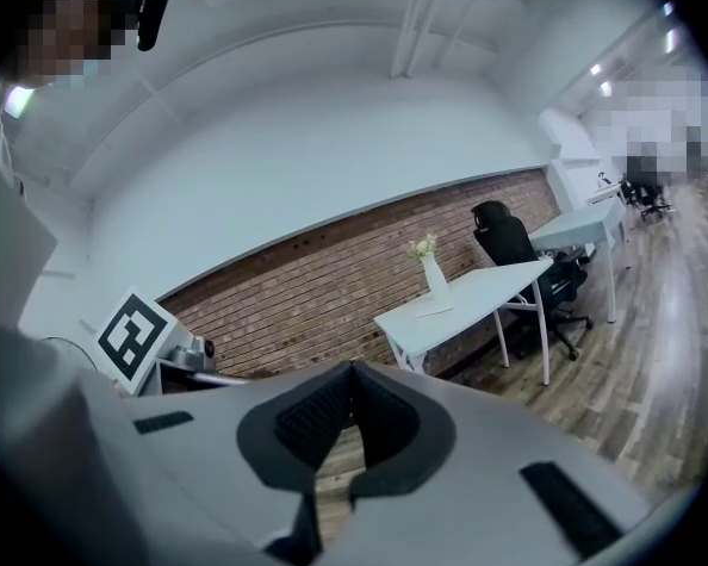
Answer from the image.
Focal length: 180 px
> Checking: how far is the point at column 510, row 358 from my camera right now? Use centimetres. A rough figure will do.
111 centimetres
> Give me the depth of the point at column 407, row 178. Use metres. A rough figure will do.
1.17 metres
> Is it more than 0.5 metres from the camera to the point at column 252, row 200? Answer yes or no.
yes
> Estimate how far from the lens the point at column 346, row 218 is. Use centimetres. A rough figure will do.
126 centimetres
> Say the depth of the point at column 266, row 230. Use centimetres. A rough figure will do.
108 centimetres
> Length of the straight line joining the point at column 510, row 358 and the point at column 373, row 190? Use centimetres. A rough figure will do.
165 centimetres
